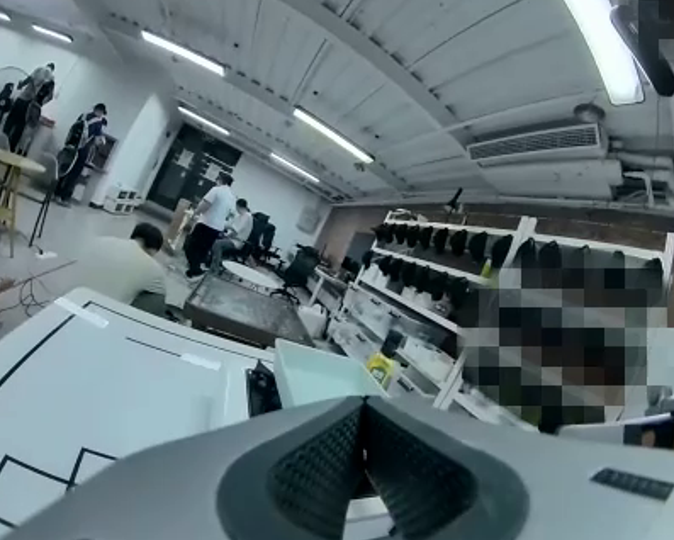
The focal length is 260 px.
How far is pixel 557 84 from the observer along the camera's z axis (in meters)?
1.240

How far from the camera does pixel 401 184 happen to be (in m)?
4.240

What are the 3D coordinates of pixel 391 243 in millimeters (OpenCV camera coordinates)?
(704, -346, 3273)

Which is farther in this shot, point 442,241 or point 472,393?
point 442,241

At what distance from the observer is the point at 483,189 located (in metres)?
2.932

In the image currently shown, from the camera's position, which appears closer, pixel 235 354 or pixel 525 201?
pixel 235 354

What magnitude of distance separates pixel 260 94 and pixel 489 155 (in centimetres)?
332.0

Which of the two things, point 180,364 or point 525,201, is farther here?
point 525,201

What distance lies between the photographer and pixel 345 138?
10.390 feet

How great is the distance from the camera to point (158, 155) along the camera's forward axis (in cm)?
474.3

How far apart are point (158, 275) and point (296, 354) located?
134.2cm

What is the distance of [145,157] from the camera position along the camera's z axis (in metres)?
4.513

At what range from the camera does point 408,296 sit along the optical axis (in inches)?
102.59

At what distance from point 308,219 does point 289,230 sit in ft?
1.339

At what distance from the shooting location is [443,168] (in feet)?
10.654

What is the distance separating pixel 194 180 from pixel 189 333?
5.319 meters

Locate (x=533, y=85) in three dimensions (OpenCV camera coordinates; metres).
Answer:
(1.471, -1.434, 1.393)

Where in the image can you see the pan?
(321,374)
